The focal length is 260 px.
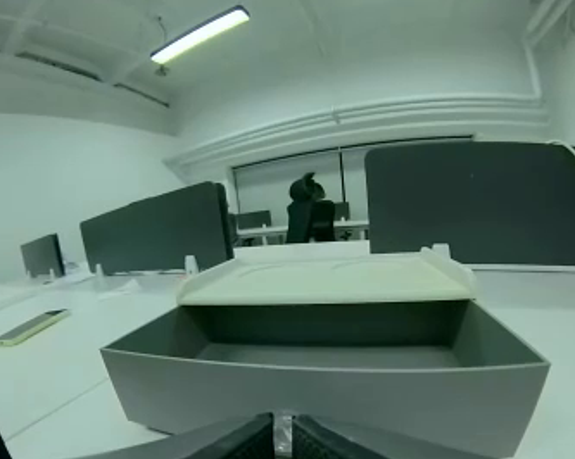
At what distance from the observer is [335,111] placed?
9.527 ft

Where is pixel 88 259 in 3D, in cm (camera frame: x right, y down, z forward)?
(-88.6, 9.8, 99.4)

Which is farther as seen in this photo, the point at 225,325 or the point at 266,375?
the point at 225,325

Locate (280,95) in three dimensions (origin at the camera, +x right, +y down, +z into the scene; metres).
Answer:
(-0.088, -1.870, 3.567)

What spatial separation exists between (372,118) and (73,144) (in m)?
3.521

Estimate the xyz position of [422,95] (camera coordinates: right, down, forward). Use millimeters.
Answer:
(1386, -1448, 2531)

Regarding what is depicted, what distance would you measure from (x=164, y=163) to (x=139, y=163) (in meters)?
0.494

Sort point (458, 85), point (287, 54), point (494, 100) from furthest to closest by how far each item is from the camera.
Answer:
point (287, 54), point (458, 85), point (494, 100)

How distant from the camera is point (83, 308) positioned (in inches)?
19.22

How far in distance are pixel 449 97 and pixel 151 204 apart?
2.988m

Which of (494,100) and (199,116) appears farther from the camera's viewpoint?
(199,116)

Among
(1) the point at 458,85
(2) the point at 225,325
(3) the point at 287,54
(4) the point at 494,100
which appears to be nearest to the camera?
(2) the point at 225,325

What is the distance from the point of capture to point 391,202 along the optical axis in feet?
1.653

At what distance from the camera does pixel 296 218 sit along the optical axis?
177.9 cm

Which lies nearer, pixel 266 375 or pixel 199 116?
pixel 266 375

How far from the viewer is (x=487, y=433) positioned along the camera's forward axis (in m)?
0.082

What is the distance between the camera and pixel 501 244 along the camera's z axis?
42.6 centimetres

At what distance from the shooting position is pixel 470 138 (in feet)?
9.798

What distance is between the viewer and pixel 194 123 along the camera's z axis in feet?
13.532

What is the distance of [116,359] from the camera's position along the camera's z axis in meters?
0.115

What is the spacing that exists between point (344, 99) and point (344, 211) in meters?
1.448

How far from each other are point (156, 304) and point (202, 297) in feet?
1.082

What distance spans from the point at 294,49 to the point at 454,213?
3843 mm
